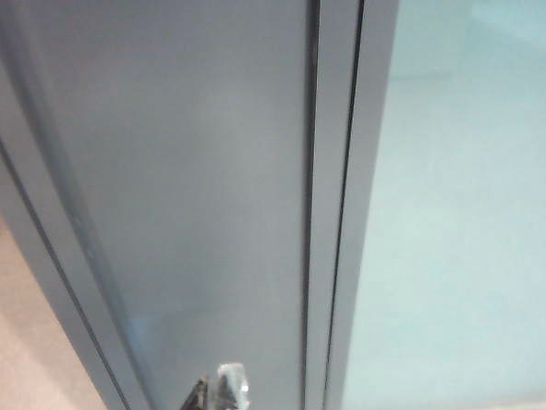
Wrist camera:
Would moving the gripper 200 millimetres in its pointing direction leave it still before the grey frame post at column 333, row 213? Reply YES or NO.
YES
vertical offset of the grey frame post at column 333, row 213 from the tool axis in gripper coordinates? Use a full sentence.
In gripper coordinates, the vertical correction needed to align with the grey frame post at column 333, row 213 is 106 millimetres down.
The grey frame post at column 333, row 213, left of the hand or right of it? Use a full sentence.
Measured against the claw, the grey frame post at column 333, row 213 lies right.
